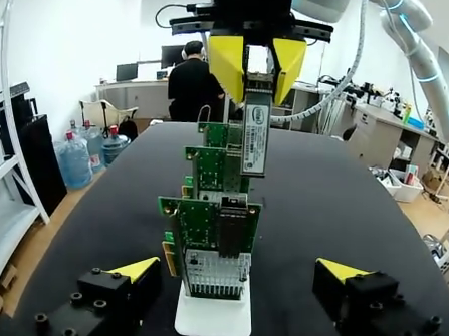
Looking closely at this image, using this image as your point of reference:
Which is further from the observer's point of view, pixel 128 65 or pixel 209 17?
pixel 128 65

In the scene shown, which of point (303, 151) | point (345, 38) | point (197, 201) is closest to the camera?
point (197, 201)

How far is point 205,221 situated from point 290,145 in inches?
20.43

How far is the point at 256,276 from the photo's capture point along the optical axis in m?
0.235

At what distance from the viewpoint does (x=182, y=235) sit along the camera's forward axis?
13.8cm

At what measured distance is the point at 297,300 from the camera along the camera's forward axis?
202mm

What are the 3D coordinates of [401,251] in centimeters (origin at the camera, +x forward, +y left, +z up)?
(25.3, -31.2, -14.2)

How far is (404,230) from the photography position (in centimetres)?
29.8

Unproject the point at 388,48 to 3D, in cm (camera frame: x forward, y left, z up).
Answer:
(208.8, -241.2, 189.6)

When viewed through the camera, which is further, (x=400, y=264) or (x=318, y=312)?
(x=400, y=264)

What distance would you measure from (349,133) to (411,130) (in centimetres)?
94.7

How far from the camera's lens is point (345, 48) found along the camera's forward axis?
233.1 cm

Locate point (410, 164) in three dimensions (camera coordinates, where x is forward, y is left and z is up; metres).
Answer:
(1.685, -2.063, 0.084)

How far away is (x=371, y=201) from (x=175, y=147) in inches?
19.48

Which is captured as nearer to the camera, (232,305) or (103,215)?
(232,305)

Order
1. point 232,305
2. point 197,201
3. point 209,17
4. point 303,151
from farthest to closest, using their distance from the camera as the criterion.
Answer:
point 303,151 > point 232,305 > point 209,17 > point 197,201

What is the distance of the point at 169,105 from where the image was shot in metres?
3.060

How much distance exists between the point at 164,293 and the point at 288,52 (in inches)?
10.58

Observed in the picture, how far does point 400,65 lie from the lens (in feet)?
6.885

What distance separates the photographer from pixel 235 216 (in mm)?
117

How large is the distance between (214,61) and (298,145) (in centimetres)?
52.9

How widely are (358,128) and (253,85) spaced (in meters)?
2.109

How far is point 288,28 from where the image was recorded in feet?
0.520
